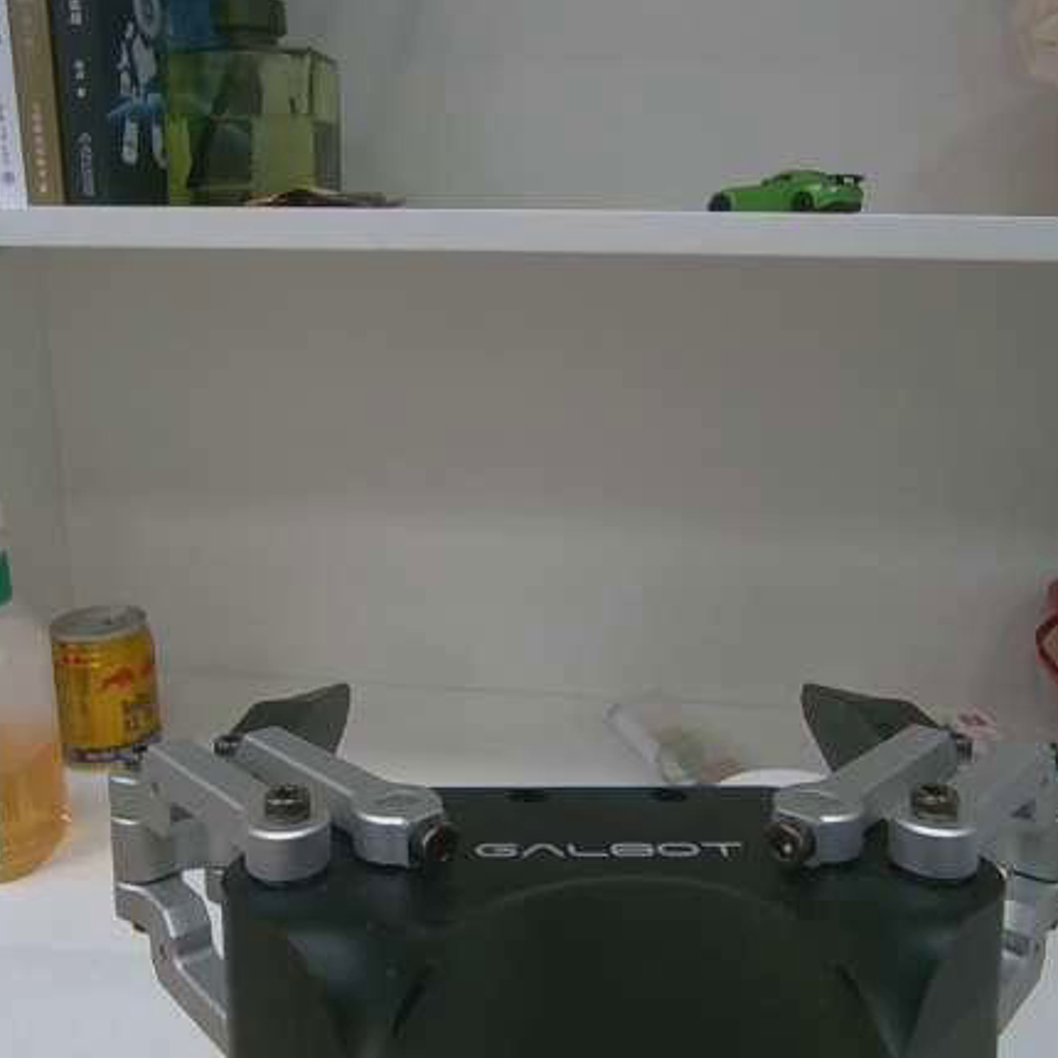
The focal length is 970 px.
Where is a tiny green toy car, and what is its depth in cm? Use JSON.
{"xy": [791, 193], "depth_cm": 48.7}
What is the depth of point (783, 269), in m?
0.648
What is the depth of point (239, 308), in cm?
69.2
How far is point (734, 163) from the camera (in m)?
0.637
